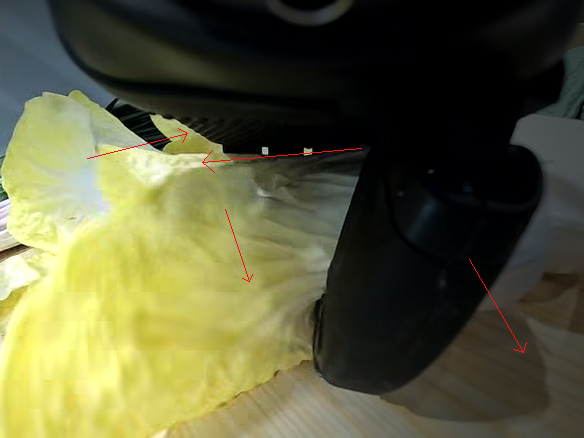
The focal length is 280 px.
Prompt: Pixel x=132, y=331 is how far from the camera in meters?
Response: 0.091

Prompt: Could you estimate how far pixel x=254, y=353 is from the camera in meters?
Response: 0.096

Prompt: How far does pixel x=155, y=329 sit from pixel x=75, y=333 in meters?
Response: 0.024

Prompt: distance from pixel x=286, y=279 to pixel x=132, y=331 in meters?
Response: 0.053

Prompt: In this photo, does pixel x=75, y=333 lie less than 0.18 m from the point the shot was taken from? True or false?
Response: true

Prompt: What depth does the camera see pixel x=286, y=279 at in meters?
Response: 0.089

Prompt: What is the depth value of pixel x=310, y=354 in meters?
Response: 0.098

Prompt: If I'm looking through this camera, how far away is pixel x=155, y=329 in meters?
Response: 0.092

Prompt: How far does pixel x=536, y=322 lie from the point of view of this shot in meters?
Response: 0.108

